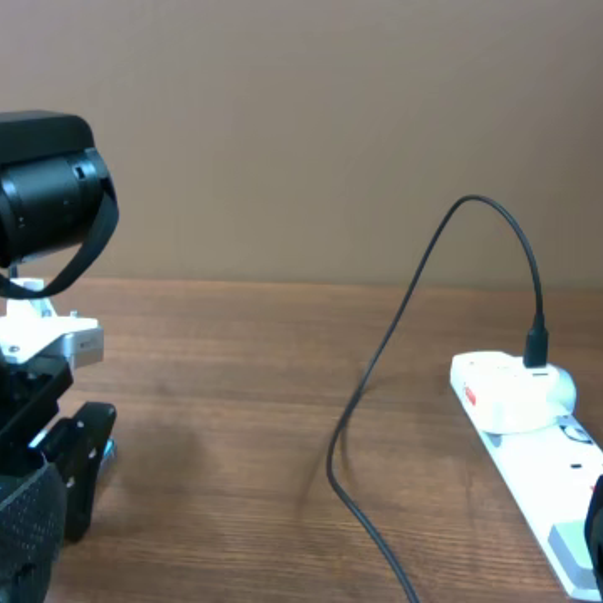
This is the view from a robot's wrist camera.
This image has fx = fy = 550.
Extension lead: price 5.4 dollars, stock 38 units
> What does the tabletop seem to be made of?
Wood, or a wood-look laminate
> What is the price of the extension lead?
The extension lead costs 5.4 dollars.
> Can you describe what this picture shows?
A black cable runs from a white plug on a white power strip across a brown wood-grain table, with black and silver robotic gripper parts at the left and a plain beige wall behind.
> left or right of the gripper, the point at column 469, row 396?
Right
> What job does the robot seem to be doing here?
Plugging in or unplugging a power adapter
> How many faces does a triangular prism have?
Five faces
